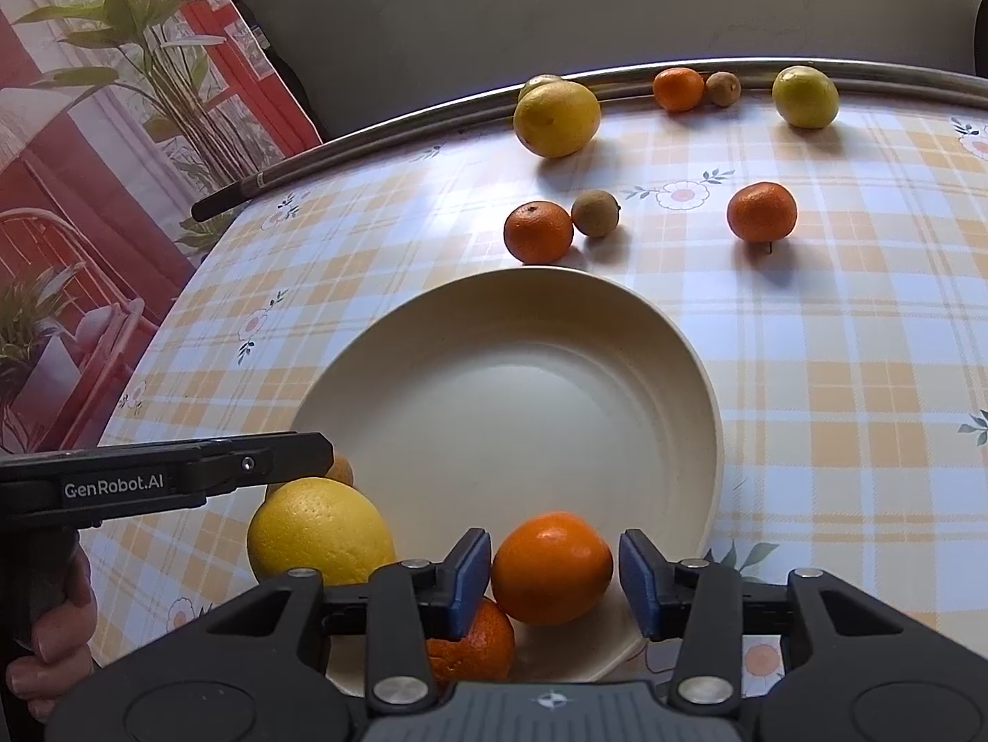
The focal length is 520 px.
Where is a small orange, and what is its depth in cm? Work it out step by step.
Pixel: (538, 231)
Opposite edges: (504, 232), (573, 232)
Size in the image = 573 - 504 = 69 px
Actual size ~ 3.7 cm
Depth = focal length * actual size / size in the image = 520 * 3.7 / 69 = 27.9 cm
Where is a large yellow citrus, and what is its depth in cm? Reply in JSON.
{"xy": [318, 523], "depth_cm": 14.9}
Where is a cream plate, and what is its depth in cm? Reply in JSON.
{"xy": [504, 398], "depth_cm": 23.4}
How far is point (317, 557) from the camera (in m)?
0.144
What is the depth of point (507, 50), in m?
1.190
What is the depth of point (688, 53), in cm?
109.8
